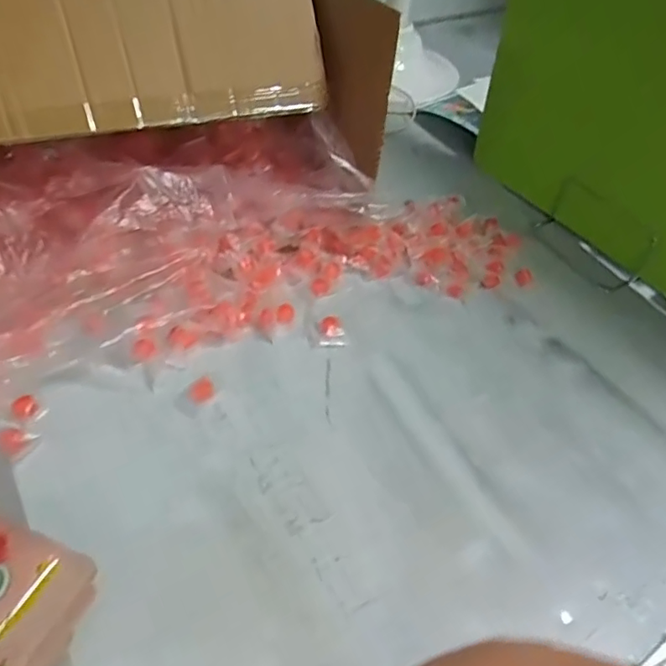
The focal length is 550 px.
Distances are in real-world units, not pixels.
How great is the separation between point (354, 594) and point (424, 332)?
0.973 feet

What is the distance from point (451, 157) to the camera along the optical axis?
93.0 cm

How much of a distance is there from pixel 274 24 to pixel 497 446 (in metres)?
0.49

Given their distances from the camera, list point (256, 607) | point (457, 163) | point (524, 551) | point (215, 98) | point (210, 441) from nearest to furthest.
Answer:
point (256, 607), point (524, 551), point (210, 441), point (215, 98), point (457, 163)

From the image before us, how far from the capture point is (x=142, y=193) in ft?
1.88

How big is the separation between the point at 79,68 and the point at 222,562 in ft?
1.52

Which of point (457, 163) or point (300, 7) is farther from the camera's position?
point (457, 163)

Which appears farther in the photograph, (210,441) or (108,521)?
(210,441)

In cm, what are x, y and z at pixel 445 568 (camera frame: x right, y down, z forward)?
(9.3, 19.4, 45.6)

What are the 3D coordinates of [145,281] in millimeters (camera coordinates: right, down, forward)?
(-204, -56, 600)

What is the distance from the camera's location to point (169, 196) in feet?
1.92

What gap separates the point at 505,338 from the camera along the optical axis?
0.63 metres

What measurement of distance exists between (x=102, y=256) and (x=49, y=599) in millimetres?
327

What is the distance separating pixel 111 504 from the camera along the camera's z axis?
46.0cm

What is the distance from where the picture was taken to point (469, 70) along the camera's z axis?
4.635 feet

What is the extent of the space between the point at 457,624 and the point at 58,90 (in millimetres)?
580

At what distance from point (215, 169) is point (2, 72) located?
216mm

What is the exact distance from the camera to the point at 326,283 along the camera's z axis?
2.210ft

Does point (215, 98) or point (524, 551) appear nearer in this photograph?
point (524, 551)

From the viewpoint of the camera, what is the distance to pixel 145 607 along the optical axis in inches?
16.26

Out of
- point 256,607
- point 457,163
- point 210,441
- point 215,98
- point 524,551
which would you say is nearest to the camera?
point 256,607

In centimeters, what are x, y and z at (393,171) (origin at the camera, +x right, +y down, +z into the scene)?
(10.5, -27.9, 95.2)

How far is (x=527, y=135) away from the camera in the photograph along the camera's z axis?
77.3 centimetres
